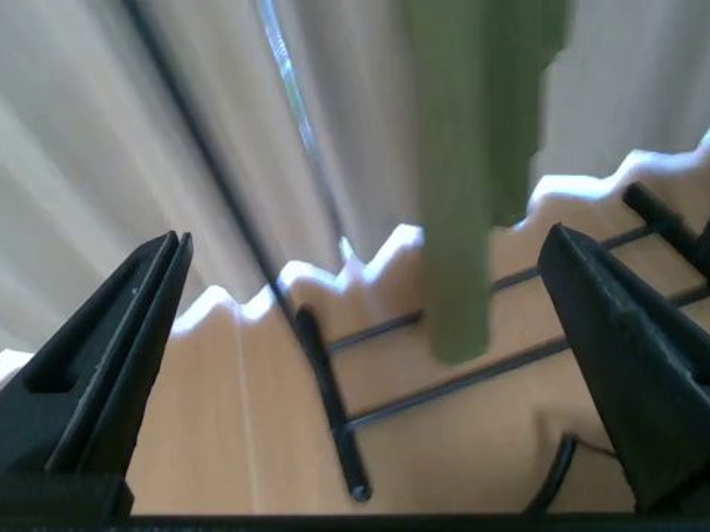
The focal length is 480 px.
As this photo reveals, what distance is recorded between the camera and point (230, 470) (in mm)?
838

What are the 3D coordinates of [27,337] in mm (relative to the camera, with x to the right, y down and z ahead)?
(-669, 147, 940)

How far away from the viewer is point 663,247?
0.964 metres

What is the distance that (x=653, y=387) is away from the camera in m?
0.131

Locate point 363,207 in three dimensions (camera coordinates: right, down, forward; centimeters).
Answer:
(1.4, -11.0, 91.0)

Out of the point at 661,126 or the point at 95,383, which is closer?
the point at 95,383

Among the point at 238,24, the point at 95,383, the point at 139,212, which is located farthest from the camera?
the point at 139,212

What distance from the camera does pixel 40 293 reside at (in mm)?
865

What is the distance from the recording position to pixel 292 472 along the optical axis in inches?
32.17

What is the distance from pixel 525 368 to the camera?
86.3 cm

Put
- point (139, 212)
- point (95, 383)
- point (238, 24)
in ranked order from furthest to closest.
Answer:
point (139, 212)
point (238, 24)
point (95, 383)

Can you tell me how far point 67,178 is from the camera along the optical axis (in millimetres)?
701

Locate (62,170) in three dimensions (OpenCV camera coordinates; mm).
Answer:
(-436, -143, 692)

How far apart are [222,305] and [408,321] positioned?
0.418 meters

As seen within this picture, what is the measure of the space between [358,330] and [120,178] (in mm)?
520

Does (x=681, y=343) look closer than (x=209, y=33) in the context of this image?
Yes

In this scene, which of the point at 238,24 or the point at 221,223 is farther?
the point at 221,223

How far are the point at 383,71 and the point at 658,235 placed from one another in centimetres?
66.1

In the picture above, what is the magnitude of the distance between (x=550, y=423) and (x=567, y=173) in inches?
18.79

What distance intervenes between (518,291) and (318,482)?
51.4cm

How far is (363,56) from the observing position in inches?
27.03

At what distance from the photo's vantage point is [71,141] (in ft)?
2.187

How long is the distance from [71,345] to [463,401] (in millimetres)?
796
